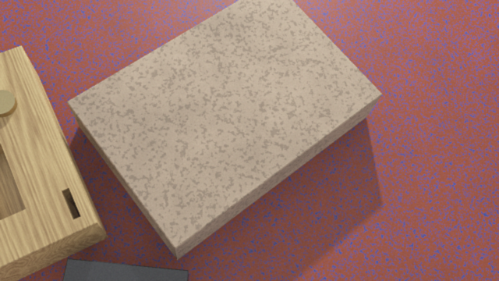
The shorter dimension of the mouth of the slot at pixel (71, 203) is 0.006 m.
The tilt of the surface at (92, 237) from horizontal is 90°.
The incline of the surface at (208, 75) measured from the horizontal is 0°.
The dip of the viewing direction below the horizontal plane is 66°.
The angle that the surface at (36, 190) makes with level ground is 0°.
